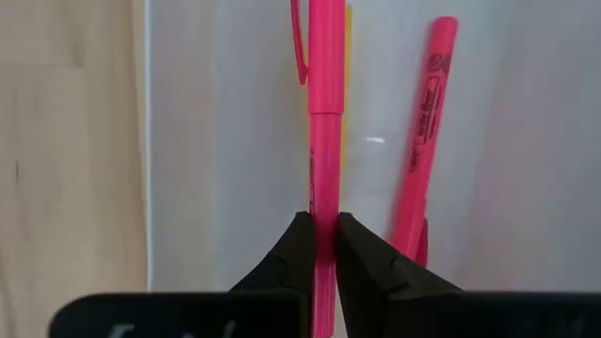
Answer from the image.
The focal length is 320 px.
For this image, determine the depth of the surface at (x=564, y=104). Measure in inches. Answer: It's roughly 5.6 in from the lens.
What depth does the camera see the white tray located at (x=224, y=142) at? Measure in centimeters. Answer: It's roughly 13.9 cm from the lens.
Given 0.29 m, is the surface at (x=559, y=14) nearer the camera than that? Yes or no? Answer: yes
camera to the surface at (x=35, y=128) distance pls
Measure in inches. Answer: I'd say 5.4 in.
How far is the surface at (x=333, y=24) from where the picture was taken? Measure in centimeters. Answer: 8.6 cm or so.
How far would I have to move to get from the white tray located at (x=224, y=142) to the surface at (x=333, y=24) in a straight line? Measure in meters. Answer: They're about 0.072 m apart.
